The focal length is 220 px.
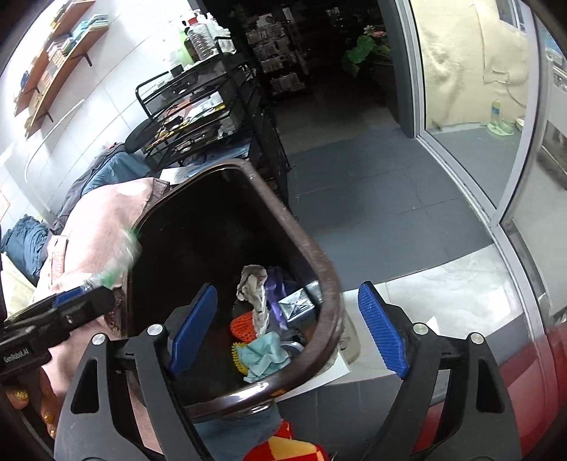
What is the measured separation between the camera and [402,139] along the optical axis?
124.3 cm

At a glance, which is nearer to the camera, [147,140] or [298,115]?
[147,140]

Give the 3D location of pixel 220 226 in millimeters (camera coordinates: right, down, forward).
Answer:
(-113, -5, 358)

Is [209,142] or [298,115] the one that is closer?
[209,142]

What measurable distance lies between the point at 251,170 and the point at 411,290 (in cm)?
70.9

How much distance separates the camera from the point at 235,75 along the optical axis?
22.51 inches

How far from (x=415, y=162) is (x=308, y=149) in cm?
76.5

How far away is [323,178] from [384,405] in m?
1.147

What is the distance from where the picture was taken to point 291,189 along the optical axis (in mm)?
1267

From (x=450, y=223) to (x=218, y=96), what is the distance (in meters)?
1.014

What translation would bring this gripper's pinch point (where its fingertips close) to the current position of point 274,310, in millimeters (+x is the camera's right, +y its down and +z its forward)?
(-24, 102, 227)

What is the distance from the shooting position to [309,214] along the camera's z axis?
1084 millimetres

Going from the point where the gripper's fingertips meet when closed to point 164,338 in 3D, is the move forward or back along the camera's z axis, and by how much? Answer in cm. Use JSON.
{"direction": "back", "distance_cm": 6.2}

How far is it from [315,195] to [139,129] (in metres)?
1.128

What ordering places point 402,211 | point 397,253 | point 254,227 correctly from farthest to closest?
1. point 402,211
2. point 397,253
3. point 254,227

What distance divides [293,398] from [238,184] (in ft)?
2.307

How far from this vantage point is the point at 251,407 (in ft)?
0.342

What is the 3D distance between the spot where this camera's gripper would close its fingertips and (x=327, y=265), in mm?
35

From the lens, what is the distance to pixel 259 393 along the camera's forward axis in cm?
10.3

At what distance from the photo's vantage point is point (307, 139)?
1.607 meters

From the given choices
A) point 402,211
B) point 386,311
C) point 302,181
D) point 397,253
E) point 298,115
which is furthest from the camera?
point 298,115

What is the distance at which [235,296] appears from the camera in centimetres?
48.5

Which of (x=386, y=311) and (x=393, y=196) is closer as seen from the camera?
(x=386, y=311)

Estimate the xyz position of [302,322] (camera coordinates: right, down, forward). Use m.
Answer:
(0.022, 0.141, 0.308)

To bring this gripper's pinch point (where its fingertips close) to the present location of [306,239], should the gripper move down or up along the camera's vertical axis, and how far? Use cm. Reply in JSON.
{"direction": "up", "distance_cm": 2.9}

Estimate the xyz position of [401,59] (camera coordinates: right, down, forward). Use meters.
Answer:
(0.649, -0.963, 0.831)

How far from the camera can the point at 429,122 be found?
3.459 feet
